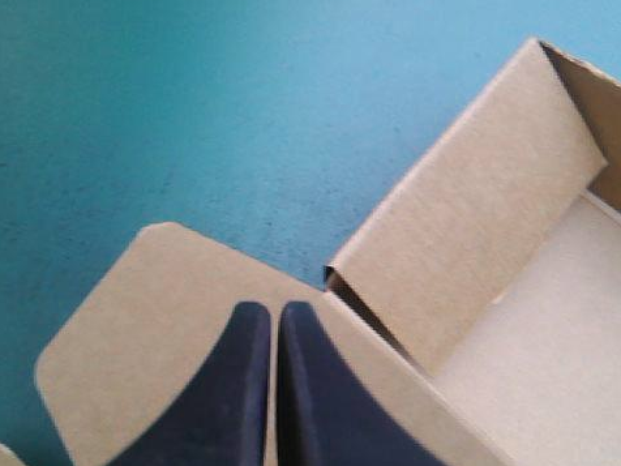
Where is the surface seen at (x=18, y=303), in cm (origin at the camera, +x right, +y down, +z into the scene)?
(-19.5, 4.7, 42.7)

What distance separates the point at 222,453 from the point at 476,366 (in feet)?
1.201

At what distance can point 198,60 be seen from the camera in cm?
48.2

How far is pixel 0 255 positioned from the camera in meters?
0.435

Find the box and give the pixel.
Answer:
[478, 221]

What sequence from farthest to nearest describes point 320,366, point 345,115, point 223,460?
point 345,115
point 320,366
point 223,460

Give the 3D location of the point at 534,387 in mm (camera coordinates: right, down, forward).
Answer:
(135, 93, 416)

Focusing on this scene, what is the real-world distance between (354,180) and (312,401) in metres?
0.379

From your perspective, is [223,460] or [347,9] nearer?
[223,460]

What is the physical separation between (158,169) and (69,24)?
0.478 ft

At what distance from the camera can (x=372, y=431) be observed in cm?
8.1

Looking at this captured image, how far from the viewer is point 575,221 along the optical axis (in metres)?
0.449

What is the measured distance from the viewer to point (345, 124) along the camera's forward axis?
0.471 meters

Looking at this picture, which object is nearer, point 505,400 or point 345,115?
point 505,400

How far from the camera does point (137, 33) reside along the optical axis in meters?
0.487

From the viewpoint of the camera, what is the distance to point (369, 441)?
0.257 feet

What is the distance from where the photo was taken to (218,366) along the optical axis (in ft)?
0.310

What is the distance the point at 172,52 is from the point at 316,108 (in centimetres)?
12.0
